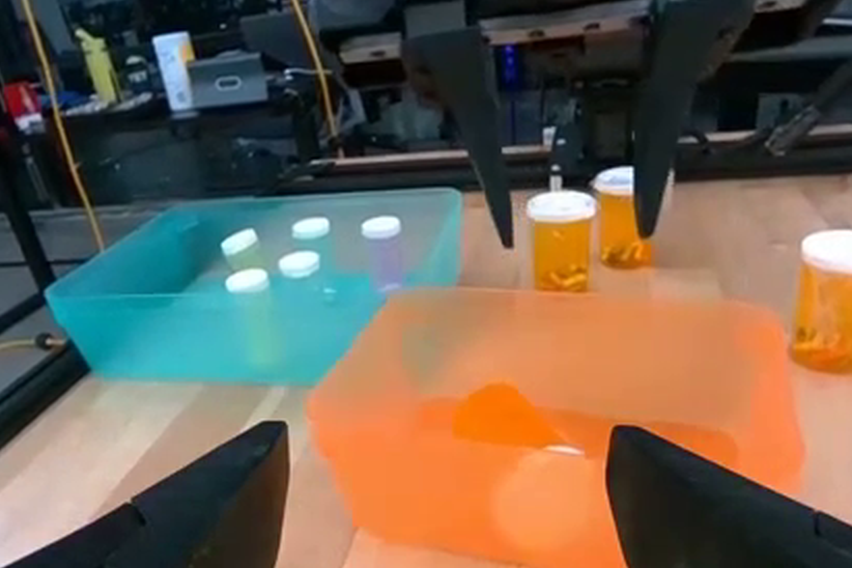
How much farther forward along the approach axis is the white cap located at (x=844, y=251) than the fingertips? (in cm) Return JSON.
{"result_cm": 25.9}
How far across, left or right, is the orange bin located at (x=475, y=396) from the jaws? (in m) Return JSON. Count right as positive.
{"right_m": 0.036}
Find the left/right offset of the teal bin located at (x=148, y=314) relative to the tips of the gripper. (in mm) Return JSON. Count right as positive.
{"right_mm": -166}
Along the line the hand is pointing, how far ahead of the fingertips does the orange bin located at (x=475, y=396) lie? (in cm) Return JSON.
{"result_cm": 24.4}
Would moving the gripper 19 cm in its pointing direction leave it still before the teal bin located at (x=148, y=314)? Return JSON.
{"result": true}
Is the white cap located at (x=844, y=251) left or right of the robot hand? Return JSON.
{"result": "right"}
